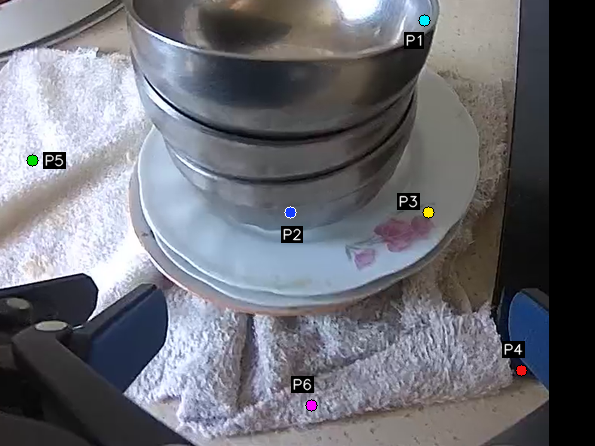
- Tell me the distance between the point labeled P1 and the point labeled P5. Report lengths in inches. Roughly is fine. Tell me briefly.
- Roughly 11 inches.
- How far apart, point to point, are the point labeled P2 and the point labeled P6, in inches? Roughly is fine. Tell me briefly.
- 3 inches
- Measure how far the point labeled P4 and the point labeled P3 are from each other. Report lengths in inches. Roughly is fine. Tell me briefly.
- approx 3 inches
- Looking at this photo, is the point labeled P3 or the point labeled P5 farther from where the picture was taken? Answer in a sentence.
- The point labeled P5, it's more distant.
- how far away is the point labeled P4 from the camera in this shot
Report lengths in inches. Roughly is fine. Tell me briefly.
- 9 inches or so.
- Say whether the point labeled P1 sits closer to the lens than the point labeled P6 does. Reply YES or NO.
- YES
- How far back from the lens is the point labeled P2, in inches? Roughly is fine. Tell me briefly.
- Looks like 9 inches.
